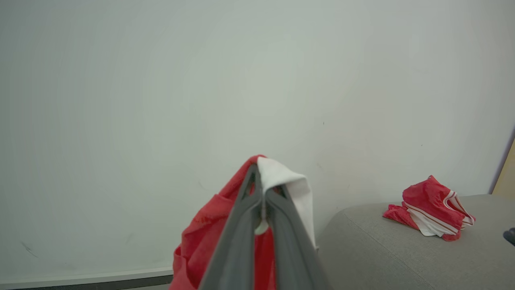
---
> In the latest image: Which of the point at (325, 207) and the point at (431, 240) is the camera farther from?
The point at (325, 207)
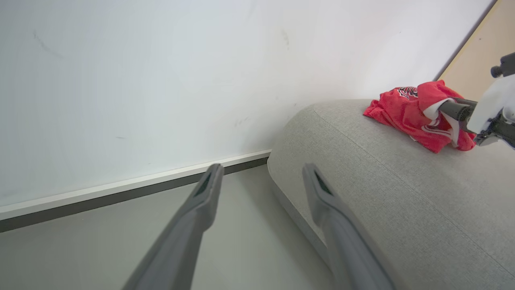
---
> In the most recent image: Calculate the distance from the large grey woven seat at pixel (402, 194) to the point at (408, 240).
0.076 m
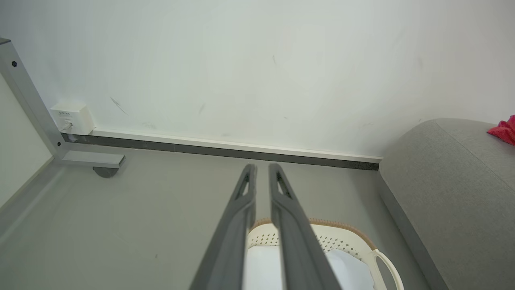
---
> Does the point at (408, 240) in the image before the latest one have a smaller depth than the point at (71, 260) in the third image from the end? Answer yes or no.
Yes
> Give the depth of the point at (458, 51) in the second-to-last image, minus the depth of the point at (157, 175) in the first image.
0.454 m
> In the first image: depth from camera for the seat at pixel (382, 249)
0.494 m
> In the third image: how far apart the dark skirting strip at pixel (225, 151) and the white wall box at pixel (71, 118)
0.492 m
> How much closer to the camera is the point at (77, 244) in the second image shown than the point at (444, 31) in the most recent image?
0.104 m
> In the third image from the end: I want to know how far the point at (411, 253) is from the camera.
0.457 m
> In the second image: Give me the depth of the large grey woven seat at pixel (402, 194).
0.325 m
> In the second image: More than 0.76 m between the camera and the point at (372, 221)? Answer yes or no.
No
